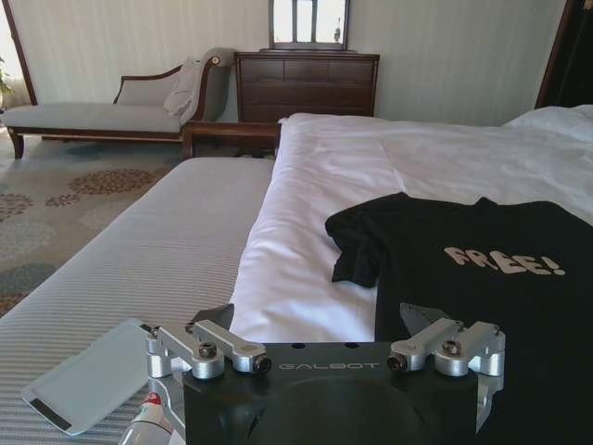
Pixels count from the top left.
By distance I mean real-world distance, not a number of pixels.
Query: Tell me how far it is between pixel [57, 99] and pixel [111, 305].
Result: 3.77 meters
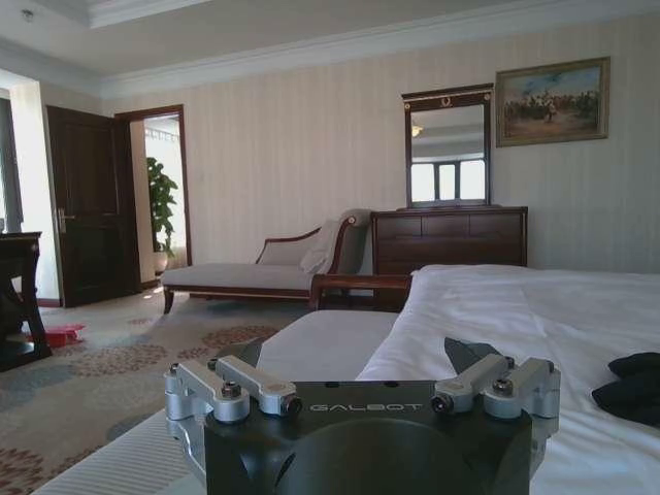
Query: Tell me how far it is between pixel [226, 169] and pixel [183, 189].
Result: 0.57 meters
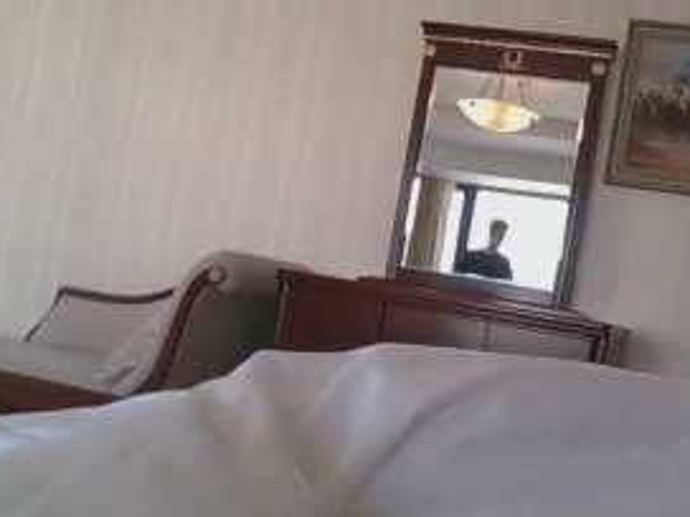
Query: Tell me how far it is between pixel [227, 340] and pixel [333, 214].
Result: 0.72 meters
